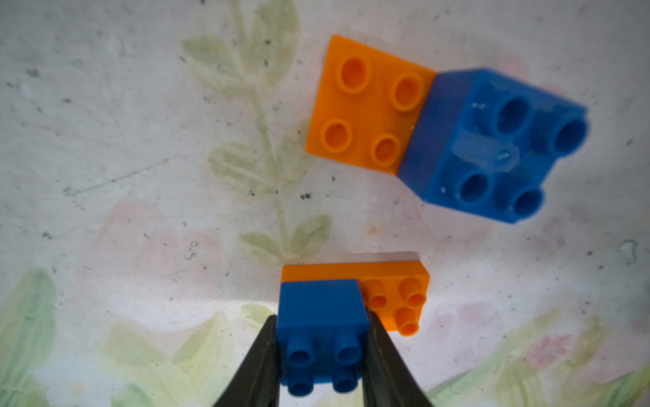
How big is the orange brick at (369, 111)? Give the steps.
Actual span ~ 3.1 cm
Endpoints: (318, 92), (413, 127)
Span in the image = sqrt((413 - 318)**2 + (127 - 92)**2) = 101 px
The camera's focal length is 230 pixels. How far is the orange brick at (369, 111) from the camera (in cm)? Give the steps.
Depth = focal length * actual span / span in the image = 230 * 3.1 / 101 = 7.1 cm
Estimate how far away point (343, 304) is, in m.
0.084
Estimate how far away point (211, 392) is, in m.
0.133
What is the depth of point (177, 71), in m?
0.070
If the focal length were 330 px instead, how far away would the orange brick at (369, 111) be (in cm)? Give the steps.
Depth = focal length * actual span / span in the image = 330 * 3.1 / 101 = 10.1 cm
